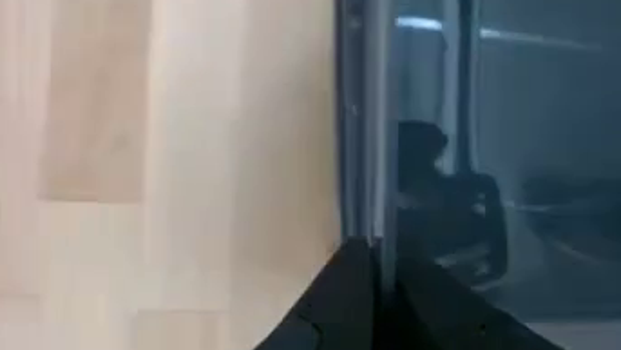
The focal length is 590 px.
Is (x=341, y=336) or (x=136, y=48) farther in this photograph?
(x=136, y=48)

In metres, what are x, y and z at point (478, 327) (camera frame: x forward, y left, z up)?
(0.070, -0.020, -0.018)

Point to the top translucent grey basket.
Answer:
(601,102)

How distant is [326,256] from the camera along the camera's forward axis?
31.0cm

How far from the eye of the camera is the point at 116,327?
297 mm

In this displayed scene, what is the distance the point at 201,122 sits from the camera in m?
0.305

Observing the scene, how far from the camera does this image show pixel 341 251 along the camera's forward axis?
0.321 ft

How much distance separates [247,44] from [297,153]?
64mm

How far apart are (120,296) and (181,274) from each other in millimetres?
32

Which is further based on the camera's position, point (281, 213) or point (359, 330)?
point (281, 213)

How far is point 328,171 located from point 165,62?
4.03 inches

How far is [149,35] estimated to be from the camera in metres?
0.303

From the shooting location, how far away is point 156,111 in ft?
0.993

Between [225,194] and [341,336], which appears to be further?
[225,194]

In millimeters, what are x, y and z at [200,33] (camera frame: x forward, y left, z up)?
(306, 58, 74)

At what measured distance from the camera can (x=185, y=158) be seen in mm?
304

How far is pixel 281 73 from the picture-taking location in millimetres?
311

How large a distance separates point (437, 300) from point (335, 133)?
23.8 centimetres
